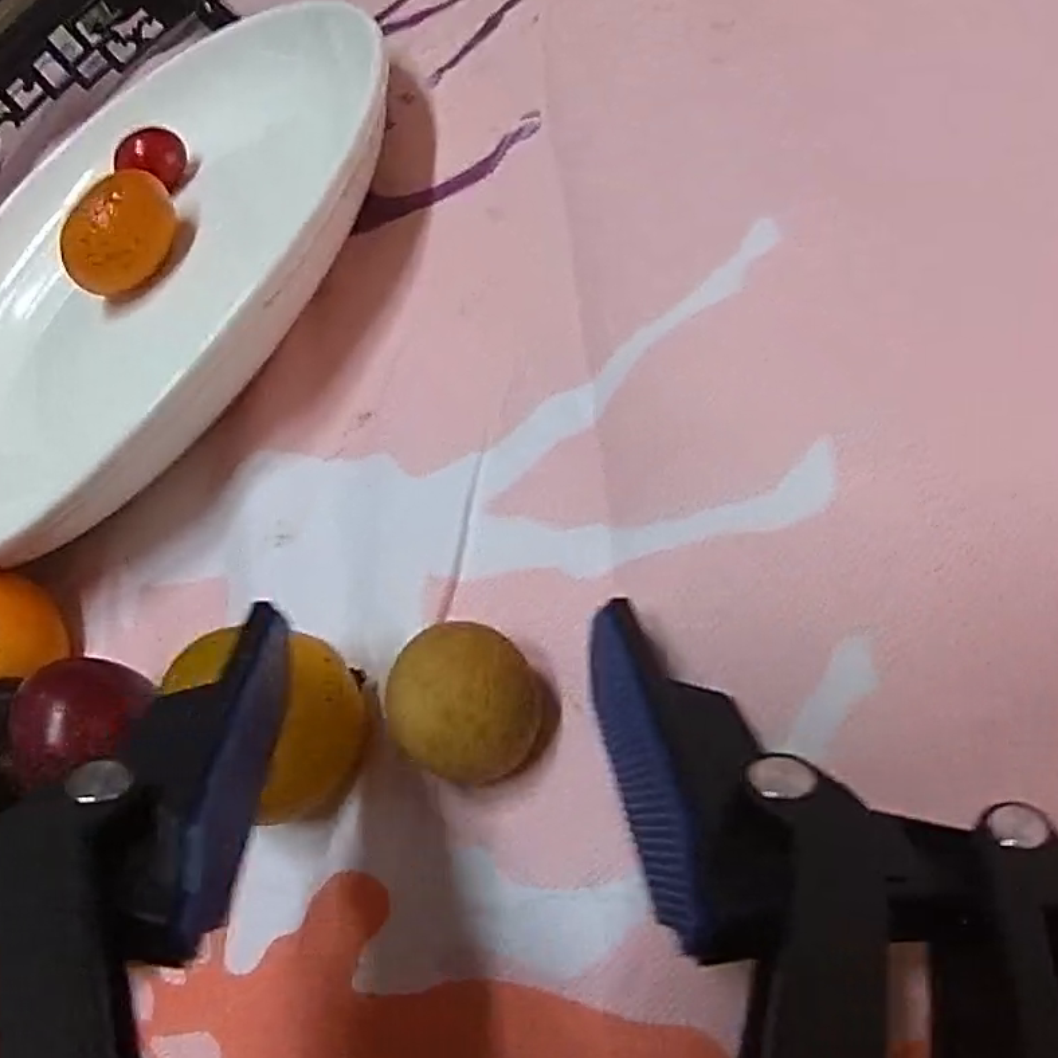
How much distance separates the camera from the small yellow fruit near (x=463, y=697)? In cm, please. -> approximately 11.6 cm
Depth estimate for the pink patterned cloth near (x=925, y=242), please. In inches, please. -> approximately 5.1 in
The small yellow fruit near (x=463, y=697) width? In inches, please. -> approximately 1.0 in
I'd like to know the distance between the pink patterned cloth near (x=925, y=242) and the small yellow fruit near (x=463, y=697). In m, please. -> approximately 0.113 m
